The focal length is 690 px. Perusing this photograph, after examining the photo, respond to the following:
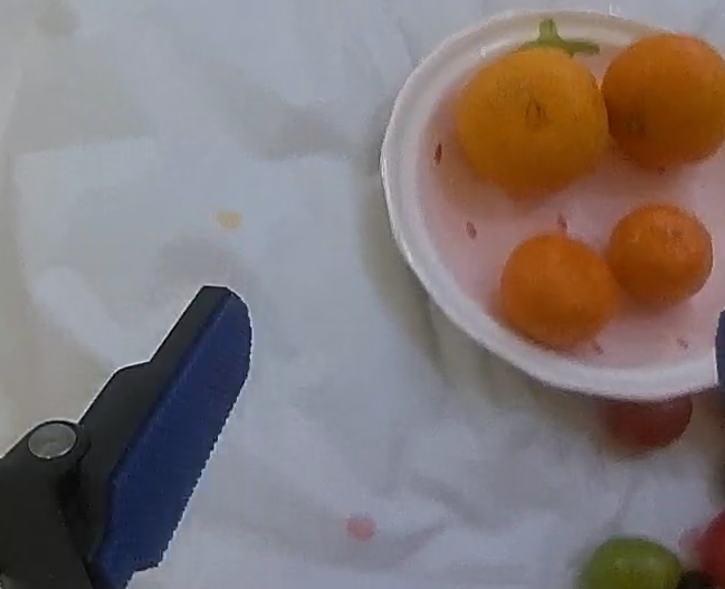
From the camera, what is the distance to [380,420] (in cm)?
25.2

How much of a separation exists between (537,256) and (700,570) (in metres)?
0.137

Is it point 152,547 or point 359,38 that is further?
point 359,38

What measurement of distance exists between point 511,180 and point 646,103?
0.067 metres

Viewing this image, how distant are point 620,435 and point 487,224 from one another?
0.345 ft

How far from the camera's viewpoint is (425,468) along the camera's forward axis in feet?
0.811

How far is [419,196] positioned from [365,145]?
3.7 cm

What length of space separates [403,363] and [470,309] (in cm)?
3.3

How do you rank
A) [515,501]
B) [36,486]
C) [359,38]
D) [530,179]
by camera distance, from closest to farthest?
[36,486] < [515,501] < [530,179] < [359,38]

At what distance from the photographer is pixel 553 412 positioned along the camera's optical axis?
254 millimetres

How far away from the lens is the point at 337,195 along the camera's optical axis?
0.284 meters

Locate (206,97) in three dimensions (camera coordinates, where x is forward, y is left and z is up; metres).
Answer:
(0.290, 0.071, 0.083)

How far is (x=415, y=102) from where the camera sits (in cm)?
28.7

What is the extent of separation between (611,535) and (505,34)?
0.751ft

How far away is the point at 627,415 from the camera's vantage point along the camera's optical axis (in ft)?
0.800

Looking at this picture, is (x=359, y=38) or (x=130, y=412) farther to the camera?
(x=359, y=38)

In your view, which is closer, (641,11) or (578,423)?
(578,423)

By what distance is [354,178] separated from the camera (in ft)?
0.942

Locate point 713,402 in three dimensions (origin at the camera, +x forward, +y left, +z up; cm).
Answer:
(25.5, -13.9, -5.1)

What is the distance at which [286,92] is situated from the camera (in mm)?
296

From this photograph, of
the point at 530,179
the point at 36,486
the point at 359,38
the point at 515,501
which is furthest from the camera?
the point at 359,38

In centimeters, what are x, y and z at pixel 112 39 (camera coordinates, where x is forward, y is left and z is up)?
(29.7, 12.3, 11.2)

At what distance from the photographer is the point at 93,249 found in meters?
0.265
